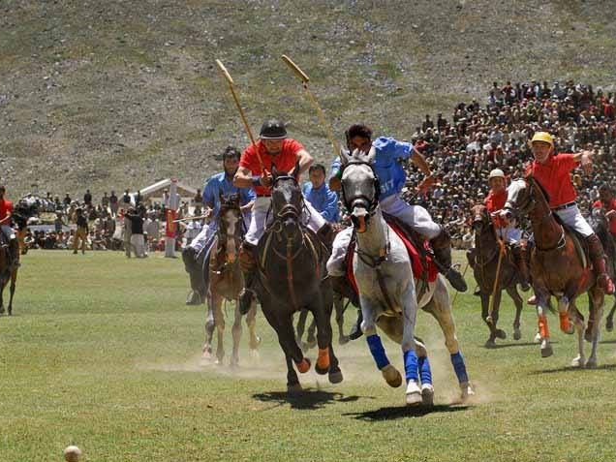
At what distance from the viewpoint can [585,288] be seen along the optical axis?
760 inches

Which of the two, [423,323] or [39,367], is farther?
[423,323]

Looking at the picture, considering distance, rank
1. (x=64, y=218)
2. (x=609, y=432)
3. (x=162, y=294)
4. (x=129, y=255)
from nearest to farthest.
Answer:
(x=609, y=432) < (x=162, y=294) < (x=129, y=255) < (x=64, y=218)

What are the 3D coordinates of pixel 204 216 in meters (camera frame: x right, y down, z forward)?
(-1.54, -0.22, 21.61)

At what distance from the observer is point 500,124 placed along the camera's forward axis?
62.7m

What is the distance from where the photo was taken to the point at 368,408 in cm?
1460

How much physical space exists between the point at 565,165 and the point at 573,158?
0.68 feet

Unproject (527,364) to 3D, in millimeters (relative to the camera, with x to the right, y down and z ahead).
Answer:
(2860, 1743, 18811)

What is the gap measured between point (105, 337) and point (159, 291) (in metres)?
12.7

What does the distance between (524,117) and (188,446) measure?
5172 centimetres

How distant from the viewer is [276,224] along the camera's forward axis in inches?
622

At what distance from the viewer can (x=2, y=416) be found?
14.0 metres

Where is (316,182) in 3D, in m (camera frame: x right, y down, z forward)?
(0.12, -0.72, 21.59)

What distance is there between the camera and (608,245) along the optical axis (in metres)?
23.8

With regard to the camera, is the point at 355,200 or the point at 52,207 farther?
the point at 52,207

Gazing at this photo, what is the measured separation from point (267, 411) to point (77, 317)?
1499 centimetres

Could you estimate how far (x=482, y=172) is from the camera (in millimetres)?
59357

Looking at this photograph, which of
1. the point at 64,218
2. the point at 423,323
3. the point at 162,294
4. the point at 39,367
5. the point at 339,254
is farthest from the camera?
the point at 64,218

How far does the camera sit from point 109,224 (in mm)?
68051

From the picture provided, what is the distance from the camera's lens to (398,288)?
14256 millimetres

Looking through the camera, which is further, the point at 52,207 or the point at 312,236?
the point at 52,207

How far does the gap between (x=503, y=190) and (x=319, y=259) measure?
313 inches

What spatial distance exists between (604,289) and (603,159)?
3890 centimetres
